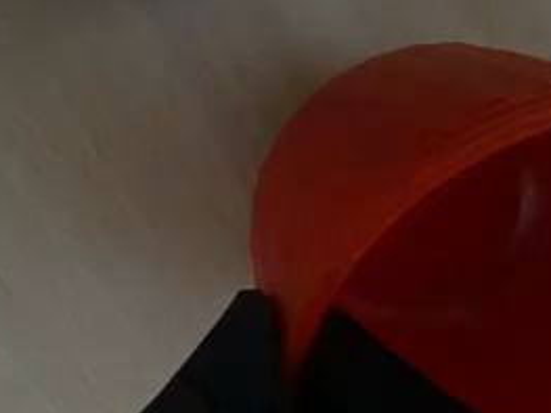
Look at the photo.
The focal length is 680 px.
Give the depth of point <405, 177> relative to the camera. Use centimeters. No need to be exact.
9 centimeters
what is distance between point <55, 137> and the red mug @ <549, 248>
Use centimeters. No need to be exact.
11 centimeters
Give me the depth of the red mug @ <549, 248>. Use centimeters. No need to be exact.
16 centimeters
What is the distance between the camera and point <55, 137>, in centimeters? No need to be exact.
15 centimeters
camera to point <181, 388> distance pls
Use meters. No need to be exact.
0.07 meters
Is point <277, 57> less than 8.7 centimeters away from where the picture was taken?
No
